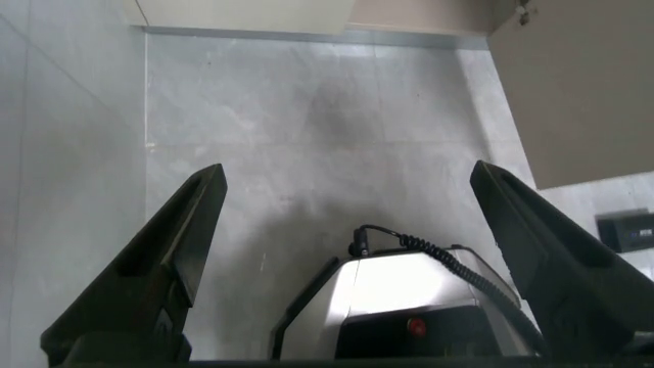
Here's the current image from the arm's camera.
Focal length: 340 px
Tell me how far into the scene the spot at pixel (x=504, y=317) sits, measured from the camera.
56.3 cm.
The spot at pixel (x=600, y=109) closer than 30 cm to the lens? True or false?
False.
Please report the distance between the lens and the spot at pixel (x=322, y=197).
80.7 cm.
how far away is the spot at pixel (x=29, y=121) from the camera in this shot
39.1 cm.
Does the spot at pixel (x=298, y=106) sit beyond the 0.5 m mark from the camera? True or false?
True.
